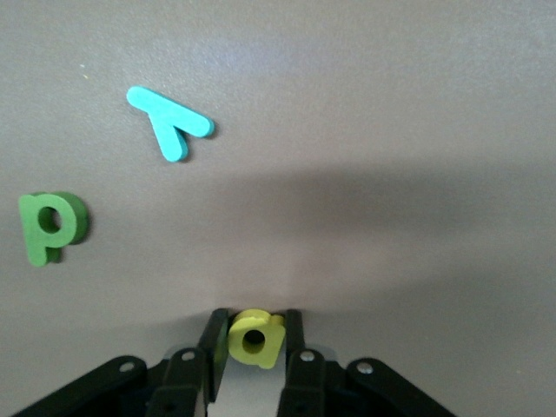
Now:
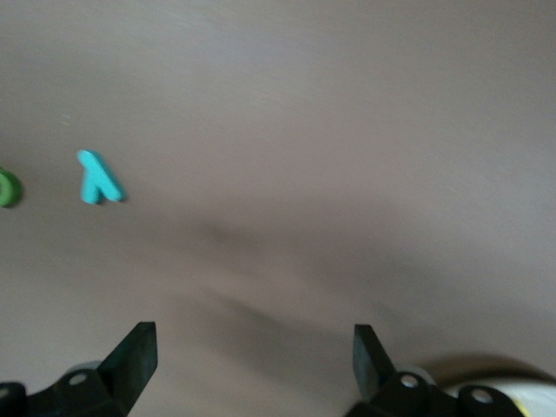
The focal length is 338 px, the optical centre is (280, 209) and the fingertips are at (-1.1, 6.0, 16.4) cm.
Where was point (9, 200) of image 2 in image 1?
[77, 231]
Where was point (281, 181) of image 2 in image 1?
out of view
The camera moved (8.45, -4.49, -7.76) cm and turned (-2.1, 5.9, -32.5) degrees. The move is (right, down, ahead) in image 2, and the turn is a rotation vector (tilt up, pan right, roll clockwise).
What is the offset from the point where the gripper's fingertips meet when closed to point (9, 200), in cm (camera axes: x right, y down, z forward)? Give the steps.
Match in image 1: (77, 231)
Lens distortion: small
Corrected for the turn = (77, 231) rotated by (2.1, -5.9, 32.5) degrees = (53, 89)
Shift in y = 89 − 200 = -111 px
Pixels from centre = 89 − 209 = -120 px
Depth = (focal length × move down − pixels from centre × move ahead) ÷ shift = (338 × (-4.49) − (-120) × (-7.76)) ÷ (-111) = (-1517.62 − 931.2) ÷ (-111) = -2448.82 ÷ (-111) = 22.1 cm
Right of the camera ≈ -18.0 cm
Down from the camera ≈ -0.6 cm
From the fingertips = (right, down, depth) − fingertips = (-18.0, -0.6, 22.1) − (-1.1, 6.0, 16.4) = (-16.9, -6.6, 5.7) cm
Between the fingers? no
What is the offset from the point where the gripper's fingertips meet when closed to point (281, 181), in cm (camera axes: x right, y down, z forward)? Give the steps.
Match in image 1: out of view, so can't triangulate
Depth by eye ≈ 21.1 cm
Right of the camera = (x − centre x) × depth ÷ focal length = (281 − 280) × 21.1 ÷ 338 = 0.1 cm
Down from the camera = (y − centre y) × depth ÷ focal length = (181 − 209) × 21.1 ÷ 338 = -1.7 cm
From the fingertips = (right, down, depth) − fingertips = (0.1, -1.7, 21.1) − (-1.1, 6.0, 16.4) = (1.2, -7.7, 4.7) cm
Between the fingers? no
